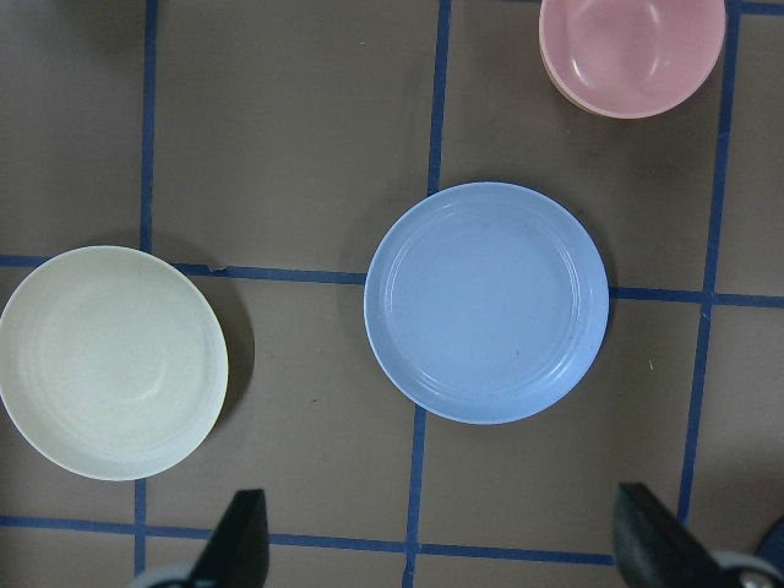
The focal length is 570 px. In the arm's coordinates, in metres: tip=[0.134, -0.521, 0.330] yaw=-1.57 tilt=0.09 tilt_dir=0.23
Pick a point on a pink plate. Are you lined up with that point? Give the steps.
Pink plate: pixel (625, 58)
Spot straight below the gripper: (417, 350)
Offset right in the picture ≈ 0.174 m
Offset up in the picture ≈ 0.239 m
Picture right, in the arm's axes = (cos(yaw), sin(yaw)) = (cos(-1.57), sin(-1.57)) = (0.001, -1.000)
Picture up, in the arm's axes = (-sin(yaw), cos(yaw)) = (1.000, 0.001)
Move = offset right × picture right + offset up × picture up = 0.174 × (0.001, -1.000) + 0.239 × (1.000, 0.001) = (0.239, -0.174) m
Target = tip + move = (0.134, -0.521) + (0.239, -0.174) = (0.373, -0.695) m
Distance to move = √(0.239² + (-0.174)²) = 0.296 m
Lined up (within 0.02 m)? 0.296 ≥ 0.02, so no
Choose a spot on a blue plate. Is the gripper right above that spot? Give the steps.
Blue plate: pixel (485, 288)
Spot straight below the gripper: (417, 350)
Offset right in the picture ≈ 0.059 m
Offset up in the picture ≈ 0.052 m
Picture right, in the arm's axes = (cos(yaw), sin(yaw)) = (cos(-1.57), sin(-1.57)) = (0.001, -1.000)
Picture up, in the arm's axes = (-sin(yaw), cos(yaw)) = (1.000, 0.001)
Move = offset right × picture right + offset up × picture up = 0.059 × (0.001, -1.000) + 0.052 × (1.000, 0.001) = (0.052, -0.059) m
Target = tip + move = (0.134, -0.521) + (0.052, -0.059) = (0.186, -0.580) m
Distance to move = √(0.052² + (-0.059)²) = 0.079 m
Lined up (within 0.02 m)? 0.079 ≥ 0.02, so no
